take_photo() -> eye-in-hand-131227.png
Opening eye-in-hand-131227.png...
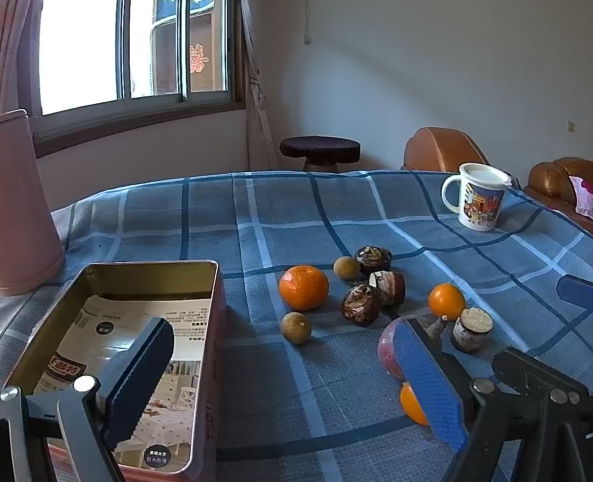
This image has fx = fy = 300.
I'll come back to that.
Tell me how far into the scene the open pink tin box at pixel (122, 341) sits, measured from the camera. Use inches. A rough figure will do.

about 9in

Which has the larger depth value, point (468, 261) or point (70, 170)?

point (70, 170)

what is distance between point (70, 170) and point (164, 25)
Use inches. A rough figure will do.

about 44in

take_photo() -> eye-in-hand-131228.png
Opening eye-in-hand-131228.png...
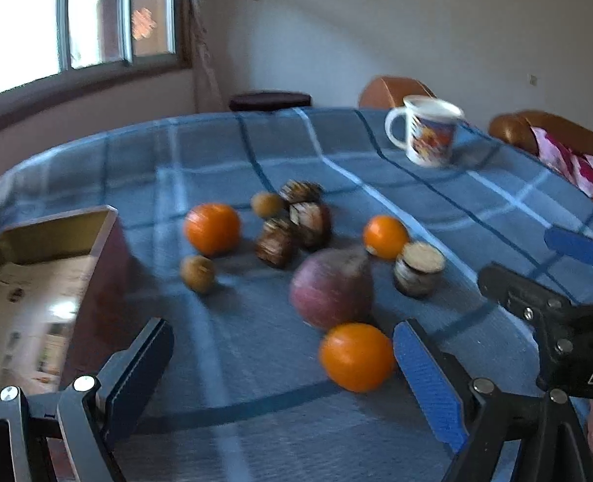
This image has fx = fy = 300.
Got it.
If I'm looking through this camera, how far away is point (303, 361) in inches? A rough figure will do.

about 6in

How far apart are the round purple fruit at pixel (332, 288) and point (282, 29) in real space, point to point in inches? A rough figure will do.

about 103in

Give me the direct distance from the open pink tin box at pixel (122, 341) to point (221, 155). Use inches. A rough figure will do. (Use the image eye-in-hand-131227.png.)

about 82in

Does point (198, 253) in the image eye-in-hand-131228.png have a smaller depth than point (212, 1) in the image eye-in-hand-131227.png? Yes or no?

yes

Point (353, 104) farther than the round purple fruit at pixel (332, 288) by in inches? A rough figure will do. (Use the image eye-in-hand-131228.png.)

about 87in

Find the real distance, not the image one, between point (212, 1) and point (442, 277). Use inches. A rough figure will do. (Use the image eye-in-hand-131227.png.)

about 98in

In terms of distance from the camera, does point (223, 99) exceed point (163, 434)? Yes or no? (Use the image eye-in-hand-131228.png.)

yes

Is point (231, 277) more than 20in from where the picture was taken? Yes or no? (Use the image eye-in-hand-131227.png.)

no

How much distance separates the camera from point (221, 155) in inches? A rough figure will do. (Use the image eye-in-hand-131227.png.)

about 84in

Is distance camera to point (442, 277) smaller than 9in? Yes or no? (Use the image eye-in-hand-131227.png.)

no

